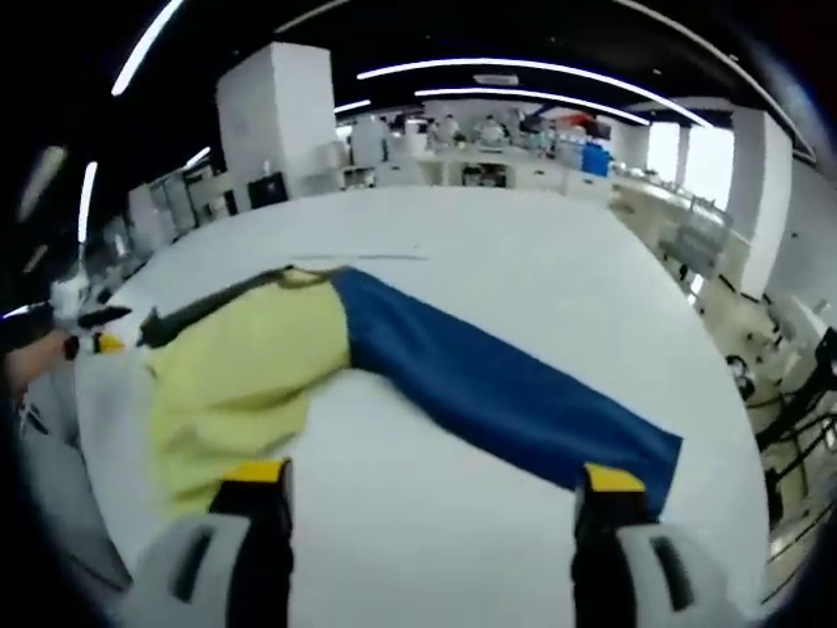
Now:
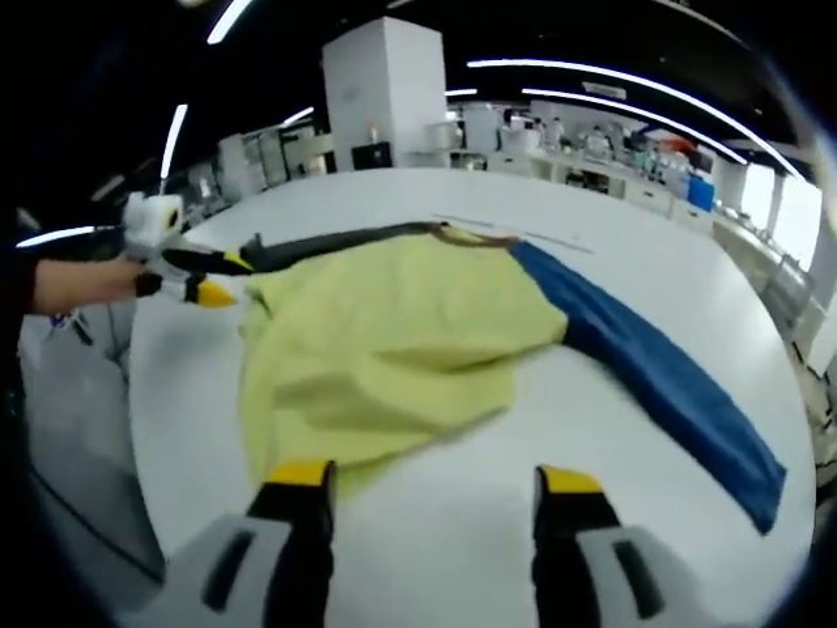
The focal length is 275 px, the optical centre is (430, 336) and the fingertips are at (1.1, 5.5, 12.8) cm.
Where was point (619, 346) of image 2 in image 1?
[399, 359]
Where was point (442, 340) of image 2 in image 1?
[252, 385]
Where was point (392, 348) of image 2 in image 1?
[219, 400]
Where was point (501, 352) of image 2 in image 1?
[296, 385]
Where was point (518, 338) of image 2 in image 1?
[310, 370]
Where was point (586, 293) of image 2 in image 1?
[395, 309]
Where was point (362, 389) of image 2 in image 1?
[203, 434]
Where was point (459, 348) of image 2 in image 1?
[262, 390]
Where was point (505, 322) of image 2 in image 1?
[303, 357]
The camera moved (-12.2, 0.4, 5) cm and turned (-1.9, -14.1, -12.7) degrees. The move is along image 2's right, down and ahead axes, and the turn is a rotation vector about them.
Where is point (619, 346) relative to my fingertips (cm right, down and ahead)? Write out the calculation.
In image 1: (399, 359)
Lens distortion: too large to triangulate
Estimated depth ≈ 18.7 cm
Right of the camera ≈ 15.5 cm
Down from the camera ≈ 0.8 cm
From the fingertips = (right, down, depth) - fingertips = (15.5, 0.8, 18.7) - (1.1, 5.5, 12.8) = (14.4, -4.7, 5.9) cm
Would closing now pinch that exact spot? no
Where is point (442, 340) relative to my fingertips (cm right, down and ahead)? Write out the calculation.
In image 1: (252, 385)
Lens distortion: too large to triangulate
Estimated depth ≈ 19.8 cm
Right of the camera = (x - centre x) * depth / focal length = (442 - 430) * 19.8 / 275 = 0.9 cm
Down from the camera = (y - centre y) * depth / focal length = (340 - 336) * 19.8 / 275 = 0.3 cm
From the fingertips = (right, down, depth) - fingertips = (0.9, 0.3, 19.8) - (1.1, 5.5, 12.8) = (-0.2, -5.2, 7.0) cm
Would closing now pinch that exact spot? no
